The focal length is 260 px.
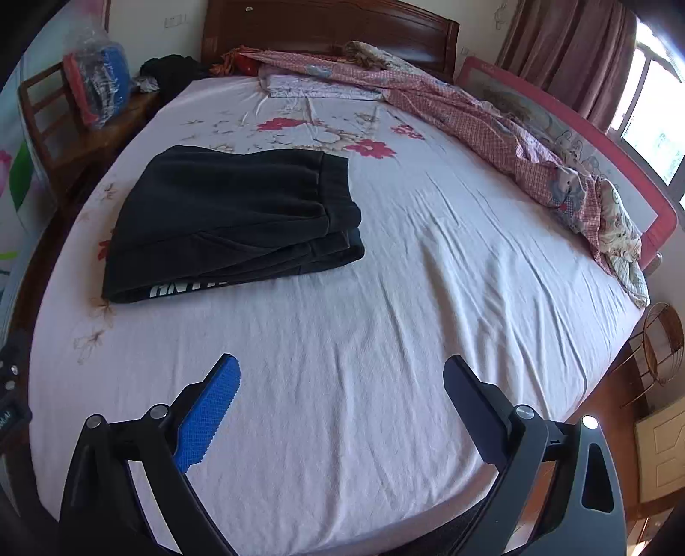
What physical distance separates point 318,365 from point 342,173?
220 millimetres

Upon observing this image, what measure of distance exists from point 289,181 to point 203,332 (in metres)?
0.189

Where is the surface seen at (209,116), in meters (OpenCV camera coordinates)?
(-0.358, -0.460, 0.538)

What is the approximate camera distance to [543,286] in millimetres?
369

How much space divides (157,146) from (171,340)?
1.600 ft

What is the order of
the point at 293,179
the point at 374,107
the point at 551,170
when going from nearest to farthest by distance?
the point at 293,179, the point at 551,170, the point at 374,107

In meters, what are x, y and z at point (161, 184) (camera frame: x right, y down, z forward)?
(-0.218, -0.123, 0.246)

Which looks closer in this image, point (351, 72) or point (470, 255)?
point (470, 255)

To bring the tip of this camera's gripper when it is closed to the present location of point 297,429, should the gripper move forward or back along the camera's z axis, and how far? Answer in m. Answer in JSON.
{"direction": "forward", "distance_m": 0.070}

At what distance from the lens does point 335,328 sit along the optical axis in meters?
0.260

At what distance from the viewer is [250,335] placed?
9.37 inches

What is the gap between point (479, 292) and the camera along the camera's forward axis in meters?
0.326

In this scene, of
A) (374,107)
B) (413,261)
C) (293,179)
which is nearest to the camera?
(293,179)

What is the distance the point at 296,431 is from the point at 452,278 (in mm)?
263

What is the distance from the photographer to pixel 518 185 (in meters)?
0.600

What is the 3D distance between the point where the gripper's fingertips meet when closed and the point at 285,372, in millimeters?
117

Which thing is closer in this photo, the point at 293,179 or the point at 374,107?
the point at 293,179

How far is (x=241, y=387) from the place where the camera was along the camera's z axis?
20.9 centimetres

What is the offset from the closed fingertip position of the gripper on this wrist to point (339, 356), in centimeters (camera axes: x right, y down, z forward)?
(-0.4, 2.9, 11.4)

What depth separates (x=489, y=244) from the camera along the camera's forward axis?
0.396 metres

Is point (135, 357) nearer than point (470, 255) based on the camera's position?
Yes

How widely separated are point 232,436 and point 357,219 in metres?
0.231

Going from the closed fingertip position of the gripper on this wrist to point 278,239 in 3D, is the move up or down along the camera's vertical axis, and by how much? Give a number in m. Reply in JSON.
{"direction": "up", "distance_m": 0.080}

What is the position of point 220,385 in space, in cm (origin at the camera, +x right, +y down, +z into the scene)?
(-4.9, 3.9, 9.2)

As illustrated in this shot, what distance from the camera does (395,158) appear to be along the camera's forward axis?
516 mm

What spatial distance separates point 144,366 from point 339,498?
0.215 metres

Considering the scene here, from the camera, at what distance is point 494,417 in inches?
2.65
